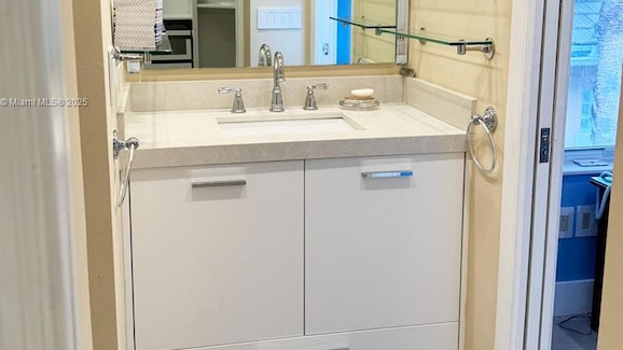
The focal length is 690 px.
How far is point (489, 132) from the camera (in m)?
1.996
